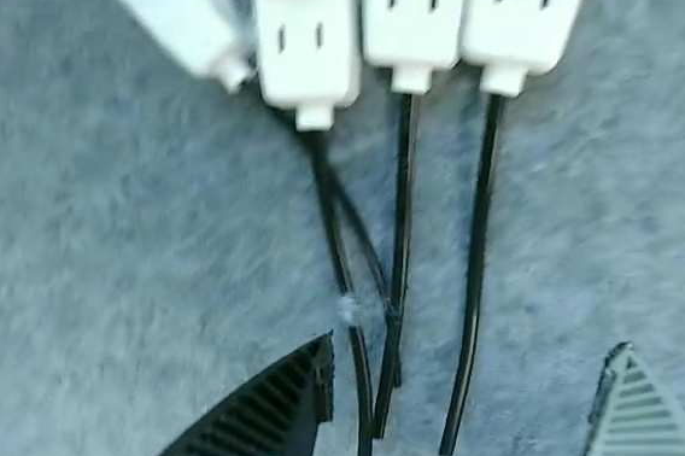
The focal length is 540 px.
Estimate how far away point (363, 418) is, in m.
0.23
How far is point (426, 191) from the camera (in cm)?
20.0
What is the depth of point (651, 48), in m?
0.17
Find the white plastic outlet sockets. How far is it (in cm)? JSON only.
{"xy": [400, 38], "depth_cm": 16.9}
